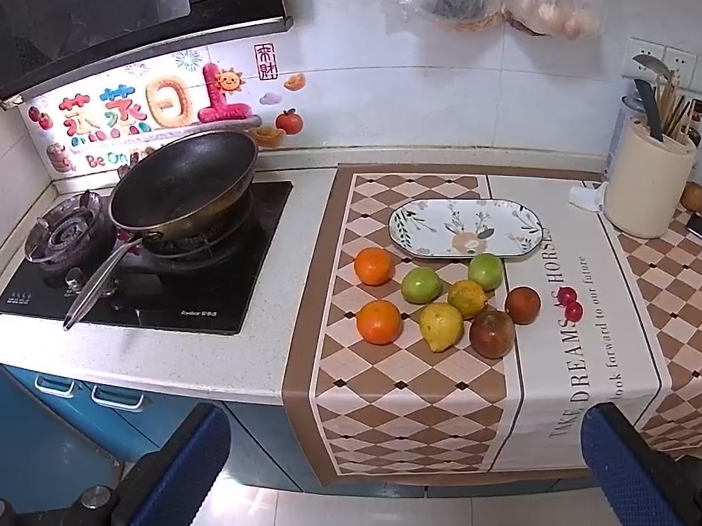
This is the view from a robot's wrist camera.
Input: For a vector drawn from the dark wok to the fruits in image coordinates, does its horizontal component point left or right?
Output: right
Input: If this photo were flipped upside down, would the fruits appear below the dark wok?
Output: no
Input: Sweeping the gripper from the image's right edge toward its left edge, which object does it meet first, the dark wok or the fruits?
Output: the fruits
